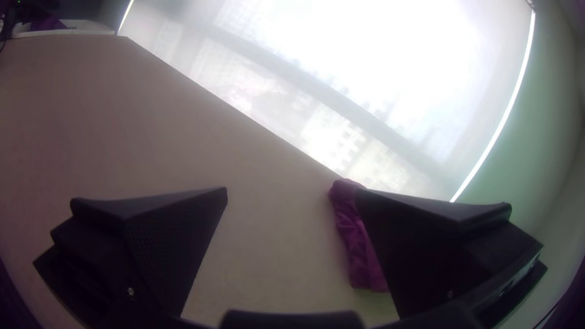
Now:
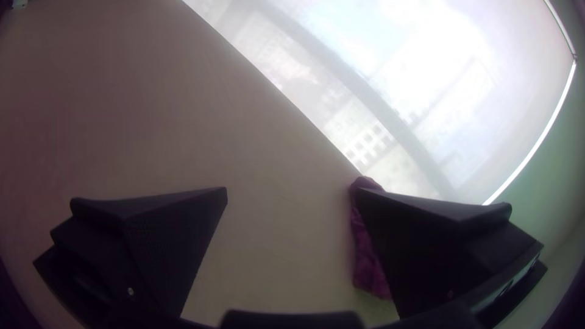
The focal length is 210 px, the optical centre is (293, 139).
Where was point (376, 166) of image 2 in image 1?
[356, 163]
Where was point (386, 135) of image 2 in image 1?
[358, 132]
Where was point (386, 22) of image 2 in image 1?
[335, 22]
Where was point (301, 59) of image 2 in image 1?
[261, 77]
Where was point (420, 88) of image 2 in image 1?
[382, 79]
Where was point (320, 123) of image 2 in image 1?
[292, 135]
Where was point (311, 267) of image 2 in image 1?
[303, 278]
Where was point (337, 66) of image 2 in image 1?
[296, 76]
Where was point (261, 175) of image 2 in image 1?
[237, 201]
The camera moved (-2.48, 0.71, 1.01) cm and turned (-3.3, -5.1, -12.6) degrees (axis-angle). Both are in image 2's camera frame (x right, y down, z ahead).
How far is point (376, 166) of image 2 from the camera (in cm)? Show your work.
In image 1: (356, 163)
Lens distortion: too large to triangulate
Estimated depth ≈ 68.6 cm
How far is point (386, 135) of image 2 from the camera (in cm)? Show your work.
In image 1: (358, 132)
Lens distortion: too large to triangulate
Estimated depth ≈ 65.3 cm
